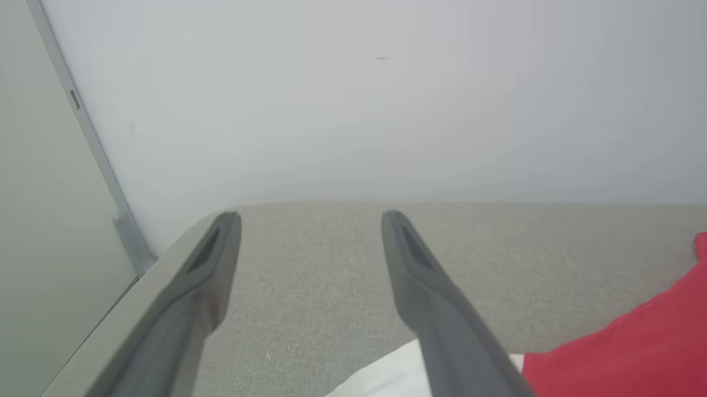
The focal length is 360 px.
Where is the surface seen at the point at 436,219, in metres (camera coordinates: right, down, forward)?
(0.102, 0.026, 0.449)

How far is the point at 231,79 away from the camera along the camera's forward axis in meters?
0.624

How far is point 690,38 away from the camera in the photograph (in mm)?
506

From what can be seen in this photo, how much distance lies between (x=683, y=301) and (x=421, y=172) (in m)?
0.429

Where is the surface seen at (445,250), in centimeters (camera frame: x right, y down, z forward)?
(9.8, 5.6, 39.0)

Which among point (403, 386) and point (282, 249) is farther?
point (282, 249)

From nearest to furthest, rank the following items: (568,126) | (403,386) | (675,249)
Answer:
(403,386) < (675,249) < (568,126)

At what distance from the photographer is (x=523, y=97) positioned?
578 millimetres

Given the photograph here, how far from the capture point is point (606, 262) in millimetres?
354

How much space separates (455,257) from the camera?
377 mm

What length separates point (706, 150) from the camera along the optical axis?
581 millimetres

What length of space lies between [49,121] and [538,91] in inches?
33.91

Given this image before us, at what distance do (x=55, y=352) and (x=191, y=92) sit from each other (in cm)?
58.2

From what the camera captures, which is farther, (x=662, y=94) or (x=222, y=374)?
(x=662, y=94)

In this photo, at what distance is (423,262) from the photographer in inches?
3.44

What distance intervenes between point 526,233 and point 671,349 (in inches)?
6.95

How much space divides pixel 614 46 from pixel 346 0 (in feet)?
1.300

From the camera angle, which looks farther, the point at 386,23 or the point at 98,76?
the point at 98,76

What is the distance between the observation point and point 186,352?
68 mm

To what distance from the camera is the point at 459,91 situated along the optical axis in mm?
585

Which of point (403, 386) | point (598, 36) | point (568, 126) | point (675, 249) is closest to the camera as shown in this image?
point (403, 386)

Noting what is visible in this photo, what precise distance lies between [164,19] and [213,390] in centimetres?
59.8

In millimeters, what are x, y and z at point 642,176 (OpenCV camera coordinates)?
(484, -37, 619)
